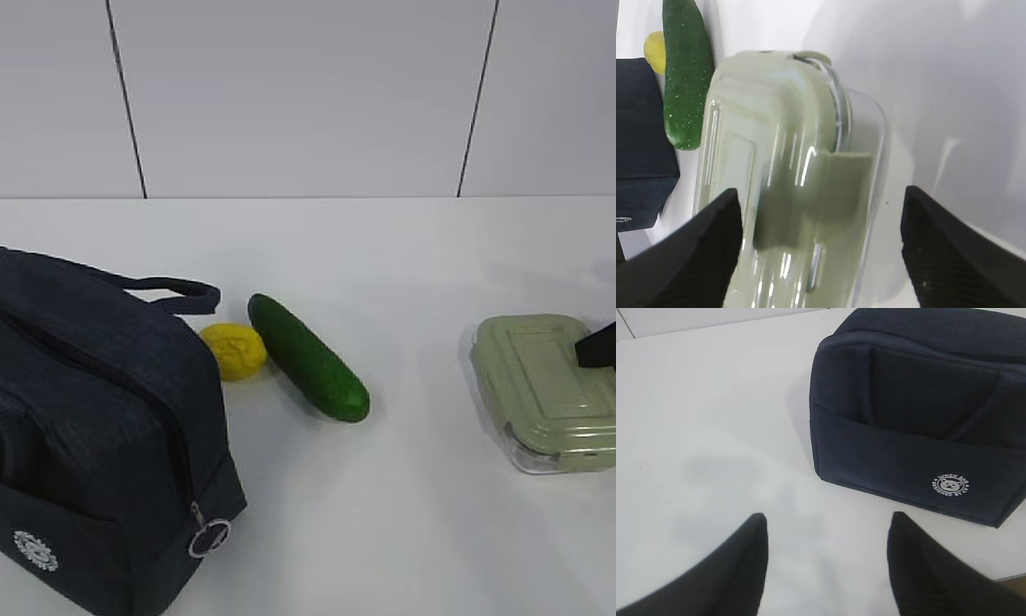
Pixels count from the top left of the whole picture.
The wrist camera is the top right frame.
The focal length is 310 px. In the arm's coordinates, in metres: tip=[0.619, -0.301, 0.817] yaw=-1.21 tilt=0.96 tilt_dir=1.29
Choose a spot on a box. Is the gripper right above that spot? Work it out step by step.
Box: pixel (790, 186)
Where the gripper would land: (819, 208)
Error right in the image ≈ 0.004 m
Error up in the image ≈ 0.009 m
Image right, in the arm's axes = (cos(yaw), sin(yaw)) = (cos(-1.21), sin(-1.21)) = (0.353, -0.936)
Image up, in the arm's axes = (-sin(yaw), cos(yaw)) = (0.936, 0.353)
Move = error right · image right + error up · image up = 0.004 · (0.353, -0.936) + 0.009 · (0.936, 0.353) = (0.010, -0.001) m
Target = tip + move = (0.619, -0.301) + (0.010, -0.001) = (0.629, -0.302) m
Distance to move = √(0.010² + (-0.001)²) = 0.010 m
Lined up (within 0.02 m)? 0.010 < 0.02, so yes
